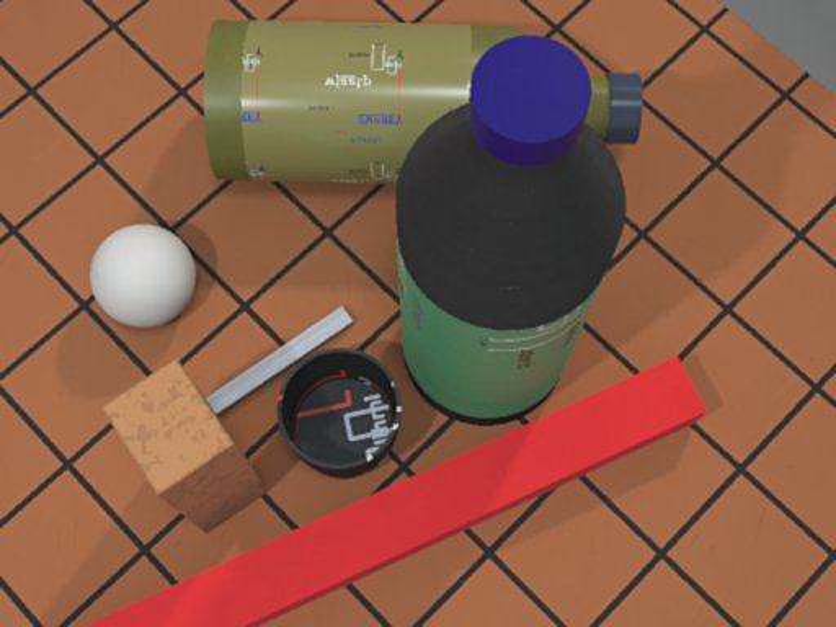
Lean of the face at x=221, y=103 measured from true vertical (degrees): 59
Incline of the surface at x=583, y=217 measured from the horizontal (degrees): 63
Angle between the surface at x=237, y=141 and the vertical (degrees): 32
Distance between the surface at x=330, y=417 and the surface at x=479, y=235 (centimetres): 17.8
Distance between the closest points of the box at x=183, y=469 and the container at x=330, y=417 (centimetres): 1.6
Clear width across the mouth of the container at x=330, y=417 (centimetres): 4.5
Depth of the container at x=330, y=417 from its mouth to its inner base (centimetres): 3.3
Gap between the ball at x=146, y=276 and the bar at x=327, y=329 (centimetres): 3.5
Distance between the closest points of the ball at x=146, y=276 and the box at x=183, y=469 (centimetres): 4.4
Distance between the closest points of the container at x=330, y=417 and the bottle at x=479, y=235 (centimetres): 1.0
